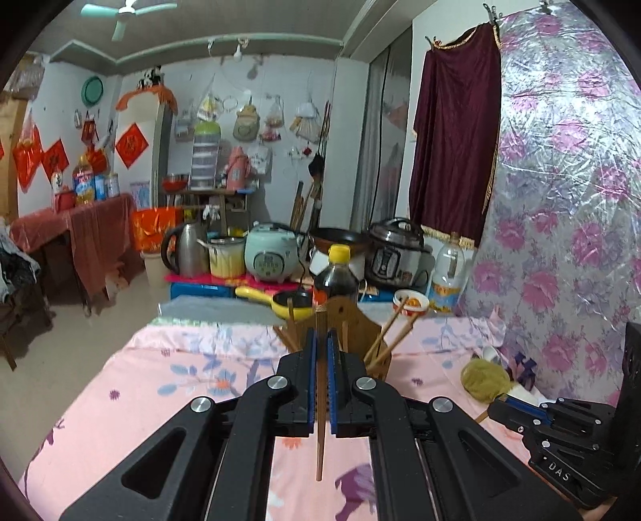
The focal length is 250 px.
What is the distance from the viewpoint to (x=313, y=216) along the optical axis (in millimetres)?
2316

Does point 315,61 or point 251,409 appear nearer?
point 251,409

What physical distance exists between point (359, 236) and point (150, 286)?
5.740ft

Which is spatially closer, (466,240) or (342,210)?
(466,240)

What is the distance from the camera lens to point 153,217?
5.136 ft

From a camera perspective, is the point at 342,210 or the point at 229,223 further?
the point at 342,210

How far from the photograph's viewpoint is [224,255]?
90.9 cm

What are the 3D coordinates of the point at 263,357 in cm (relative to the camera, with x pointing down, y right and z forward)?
(18.1, -12.7, 49.8)

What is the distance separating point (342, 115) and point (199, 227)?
175.3cm

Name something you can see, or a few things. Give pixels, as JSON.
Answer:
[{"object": "chopstick", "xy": [319, 421]}]

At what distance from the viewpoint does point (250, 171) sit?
205.2cm

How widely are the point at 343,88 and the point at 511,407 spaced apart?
2.467 metres

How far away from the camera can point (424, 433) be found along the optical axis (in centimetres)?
6.1

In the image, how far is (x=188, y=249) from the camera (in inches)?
34.84

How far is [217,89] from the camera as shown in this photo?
5.827 feet

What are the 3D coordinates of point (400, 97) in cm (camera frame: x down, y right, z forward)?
(-179.1, 80.6, 195.7)

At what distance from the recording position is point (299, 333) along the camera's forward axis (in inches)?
11.34

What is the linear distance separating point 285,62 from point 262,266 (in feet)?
7.381
